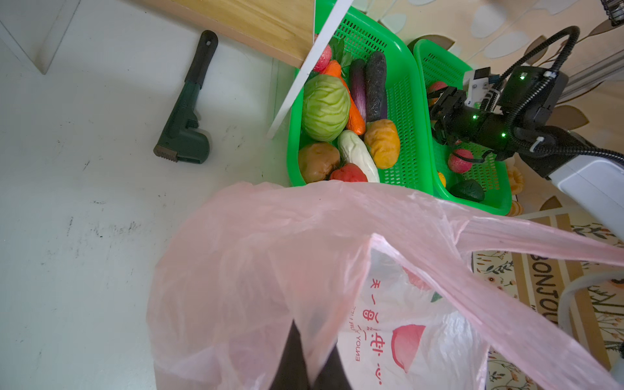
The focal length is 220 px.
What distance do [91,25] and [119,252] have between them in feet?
0.968

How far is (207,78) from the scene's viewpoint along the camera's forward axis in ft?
1.158

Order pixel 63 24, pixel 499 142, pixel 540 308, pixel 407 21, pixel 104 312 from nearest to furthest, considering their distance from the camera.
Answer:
1. pixel 104 312
2. pixel 63 24
3. pixel 499 142
4. pixel 540 308
5. pixel 407 21

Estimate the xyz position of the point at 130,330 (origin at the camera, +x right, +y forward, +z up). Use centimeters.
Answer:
(-20.1, 24.2, -14.2)

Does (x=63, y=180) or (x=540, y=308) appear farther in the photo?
(x=540, y=308)

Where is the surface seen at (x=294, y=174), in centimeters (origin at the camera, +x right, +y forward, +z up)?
(-2.1, 27.1, 2.3)

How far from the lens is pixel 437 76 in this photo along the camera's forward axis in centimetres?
57.4

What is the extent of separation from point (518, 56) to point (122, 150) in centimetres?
85.2

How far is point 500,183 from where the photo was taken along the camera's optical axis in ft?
1.653

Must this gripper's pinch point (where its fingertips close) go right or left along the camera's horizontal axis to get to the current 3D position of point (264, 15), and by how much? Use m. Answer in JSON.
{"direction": "left", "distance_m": 0.047}

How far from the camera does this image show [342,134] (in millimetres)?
401

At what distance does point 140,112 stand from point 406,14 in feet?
1.733

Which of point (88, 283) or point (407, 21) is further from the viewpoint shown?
point (407, 21)

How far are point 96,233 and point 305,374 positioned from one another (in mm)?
310

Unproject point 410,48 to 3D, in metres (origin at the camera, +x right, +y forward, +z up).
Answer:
(0.239, 0.522, 0.327)

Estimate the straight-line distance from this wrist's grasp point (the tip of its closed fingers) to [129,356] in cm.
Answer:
26.9

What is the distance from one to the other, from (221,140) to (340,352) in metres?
0.303

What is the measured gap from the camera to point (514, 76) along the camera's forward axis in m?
0.358

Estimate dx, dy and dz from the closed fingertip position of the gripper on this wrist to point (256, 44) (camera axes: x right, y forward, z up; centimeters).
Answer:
(-5.4, 12.3, 19.1)

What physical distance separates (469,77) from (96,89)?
2.111 feet

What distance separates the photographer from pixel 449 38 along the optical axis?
0.505 m

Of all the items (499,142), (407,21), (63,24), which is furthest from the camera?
(407,21)

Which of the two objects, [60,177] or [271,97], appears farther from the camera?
[271,97]

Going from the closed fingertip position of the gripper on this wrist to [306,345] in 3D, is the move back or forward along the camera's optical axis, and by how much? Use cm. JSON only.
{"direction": "back", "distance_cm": 2.4}

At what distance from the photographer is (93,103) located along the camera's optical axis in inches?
10.99

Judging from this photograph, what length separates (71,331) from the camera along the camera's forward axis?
0.732 ft

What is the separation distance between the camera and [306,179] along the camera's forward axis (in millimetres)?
333
